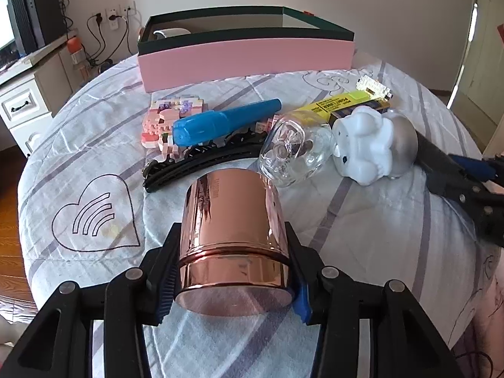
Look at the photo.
Q1. The yellow carton at pixel (344, 105) is the destination. Which way should the block toy at pixel (166, 116) be pushed: left or right? Return JSON.
A1. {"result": "right"}

Q2. Is the block toy at pixel (166, 116) to the left or right of the pink box at pixel (246, 59) in the image? Return JSON.
A2. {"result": "left"}

Q3. Toward which side of the frame must the white figurine at pixel (363, 147) be moved to get to the blue tube at pixel (223, 120)? Say left or right. Return JSON.
A3. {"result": "left"}

Q4. Direction check: does moving the white figurine at pixel (363, 147) to the shiny copper cup at pixel (234, 230) mean going left or right in the image? Return JSON.
A4. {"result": "left"}

Q5. Would getting the white figurine at pixel (363, 147) to the shiny copper cup at pixel (234, 230) involve moving it closer to the camera or farther from the camera? Return JSON.
A5. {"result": "closer"}

Q6. Which way along the image's horizontal axis does the white figurine at pixel (363, 147) need to go to meet the black hair clip at pixel (196, 162)? Reply with left or right. Return JSON.
A6. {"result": "left"}

